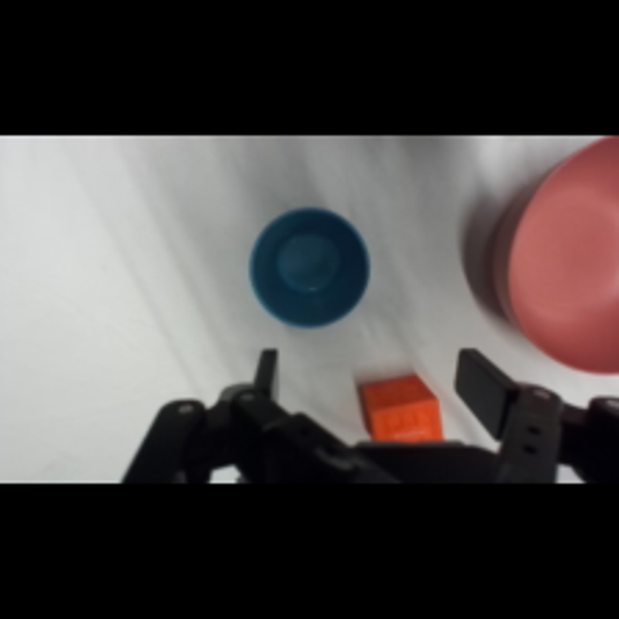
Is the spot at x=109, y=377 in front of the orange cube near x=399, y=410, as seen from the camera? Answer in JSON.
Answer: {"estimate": false}
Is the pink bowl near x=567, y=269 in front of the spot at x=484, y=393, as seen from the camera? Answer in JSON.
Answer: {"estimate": false}
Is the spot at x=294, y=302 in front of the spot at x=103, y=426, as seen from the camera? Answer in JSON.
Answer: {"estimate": true}
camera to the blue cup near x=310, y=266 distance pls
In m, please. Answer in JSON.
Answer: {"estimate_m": 0.290}
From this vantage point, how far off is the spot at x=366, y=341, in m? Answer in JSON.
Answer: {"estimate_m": 0.307}
